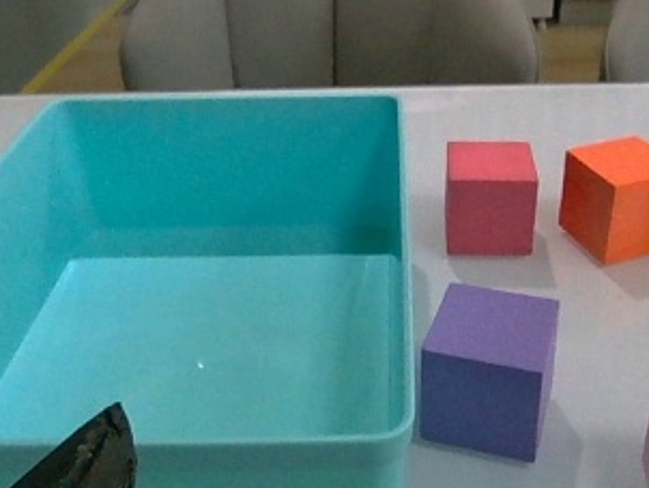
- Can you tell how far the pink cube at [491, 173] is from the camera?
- 22.2 inches
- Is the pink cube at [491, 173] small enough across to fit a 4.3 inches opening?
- Yes
